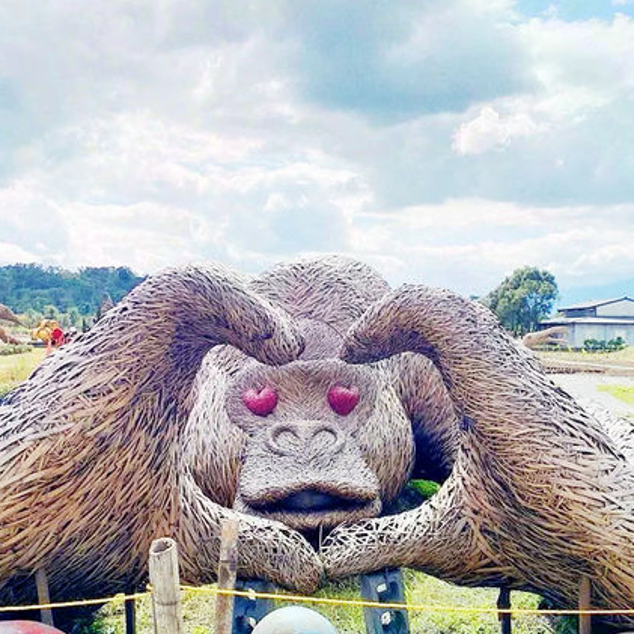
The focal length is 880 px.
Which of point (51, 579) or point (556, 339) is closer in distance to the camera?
point (51, 579)

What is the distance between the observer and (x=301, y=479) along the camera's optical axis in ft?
19.3

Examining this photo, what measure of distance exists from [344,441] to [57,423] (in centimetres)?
241

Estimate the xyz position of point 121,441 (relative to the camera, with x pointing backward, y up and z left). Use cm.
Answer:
(-466, -66, 103)

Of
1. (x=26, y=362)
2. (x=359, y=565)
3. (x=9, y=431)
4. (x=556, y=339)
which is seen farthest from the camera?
(x=556, y=339)

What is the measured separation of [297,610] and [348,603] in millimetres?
737

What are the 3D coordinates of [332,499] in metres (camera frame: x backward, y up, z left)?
(-5.90, -1.22, -0.10)

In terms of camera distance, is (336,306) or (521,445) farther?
(336,306)

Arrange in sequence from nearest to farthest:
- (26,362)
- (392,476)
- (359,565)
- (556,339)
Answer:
(359,565) → (392,476) → (26,362) → (556,339)

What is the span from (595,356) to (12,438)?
1462 inches

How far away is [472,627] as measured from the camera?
6.01m

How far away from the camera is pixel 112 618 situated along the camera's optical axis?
6.08 meters

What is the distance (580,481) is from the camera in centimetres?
469

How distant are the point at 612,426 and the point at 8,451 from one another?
4.34 meters

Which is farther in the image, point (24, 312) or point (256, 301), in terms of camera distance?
point (24, 312)

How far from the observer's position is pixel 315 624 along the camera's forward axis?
15.5 feet

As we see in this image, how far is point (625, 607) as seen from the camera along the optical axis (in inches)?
186

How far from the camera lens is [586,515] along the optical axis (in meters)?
4.66

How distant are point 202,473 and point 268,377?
0.87 meters

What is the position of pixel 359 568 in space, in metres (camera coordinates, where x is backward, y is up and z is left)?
(-5.39, -1.54, -0.26)

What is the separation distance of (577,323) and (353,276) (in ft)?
171

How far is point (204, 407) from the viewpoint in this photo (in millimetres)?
6719

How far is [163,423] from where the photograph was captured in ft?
16.0
